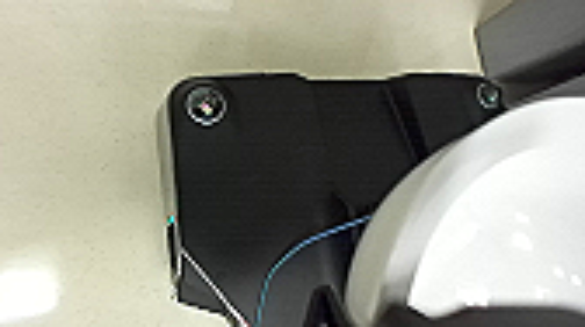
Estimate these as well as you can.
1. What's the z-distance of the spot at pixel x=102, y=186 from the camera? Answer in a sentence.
In this image, the depth of the spot at pixel x=102, y=186 is roughly 67.3 centimetres.
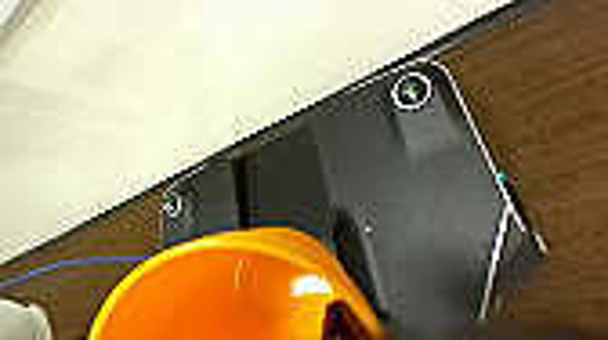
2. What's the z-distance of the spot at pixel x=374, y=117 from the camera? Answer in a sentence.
In this image, the depth of the spot at pixel x=374, y=117 is roughly 50.6 centimetres.
